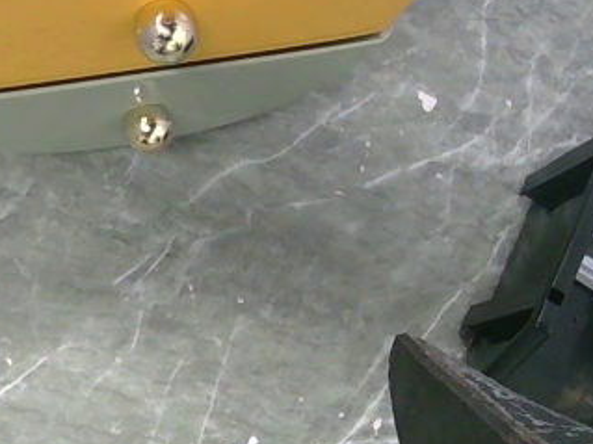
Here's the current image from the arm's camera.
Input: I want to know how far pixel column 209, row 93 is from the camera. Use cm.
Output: Pixel column 209, row 93 appears at a camera distance of 33.0 centimetres.
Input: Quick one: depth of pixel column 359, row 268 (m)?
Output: From the lens, pixel column 359, row 268 is about 0.402 metres away.
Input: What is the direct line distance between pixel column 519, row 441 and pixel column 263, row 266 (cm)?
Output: Pixel column 263, row 266 lies at a distance from pixel column 519, row 441 of about 29.2 centimetres.
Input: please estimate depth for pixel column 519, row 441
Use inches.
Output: Seen from the camera, pixel column 519, row 441 lies at a depth of 3.9 inches.
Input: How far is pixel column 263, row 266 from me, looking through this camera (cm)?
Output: The depth of pixel column 263, row 266 is 38.7 centimetres.
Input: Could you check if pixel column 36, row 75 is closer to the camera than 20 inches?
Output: Yes
